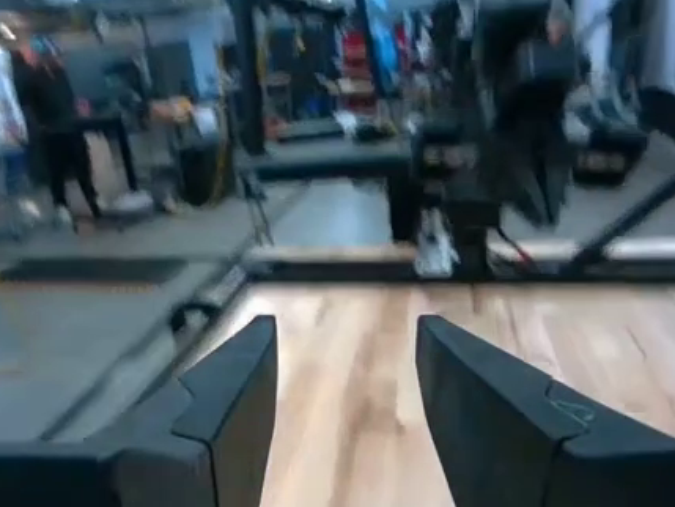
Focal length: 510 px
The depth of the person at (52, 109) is 4.18 m.
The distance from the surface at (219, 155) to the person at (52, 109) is 1.47 m.
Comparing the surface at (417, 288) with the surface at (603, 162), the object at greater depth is the surface at (417, 288).
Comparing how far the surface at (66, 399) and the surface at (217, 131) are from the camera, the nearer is the surface at (66, 399).
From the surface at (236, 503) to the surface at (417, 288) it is 0.75 m.
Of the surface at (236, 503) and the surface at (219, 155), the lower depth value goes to the surface at (236, 503).
